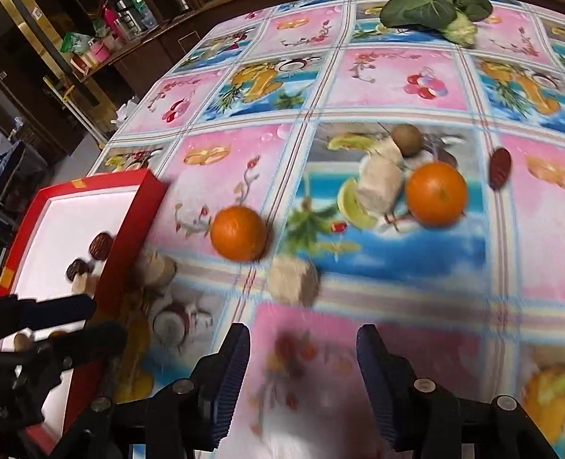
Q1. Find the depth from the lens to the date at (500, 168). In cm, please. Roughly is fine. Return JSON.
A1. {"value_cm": 14}

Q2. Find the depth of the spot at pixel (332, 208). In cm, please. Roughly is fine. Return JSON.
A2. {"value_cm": 18}

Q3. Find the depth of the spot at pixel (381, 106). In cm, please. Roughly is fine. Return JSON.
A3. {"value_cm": 22}

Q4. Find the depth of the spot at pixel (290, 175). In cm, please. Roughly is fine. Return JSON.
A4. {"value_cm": 21}

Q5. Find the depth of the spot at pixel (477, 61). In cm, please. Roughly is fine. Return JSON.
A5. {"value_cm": 22}

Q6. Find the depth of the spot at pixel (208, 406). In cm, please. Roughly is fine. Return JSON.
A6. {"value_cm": 7}

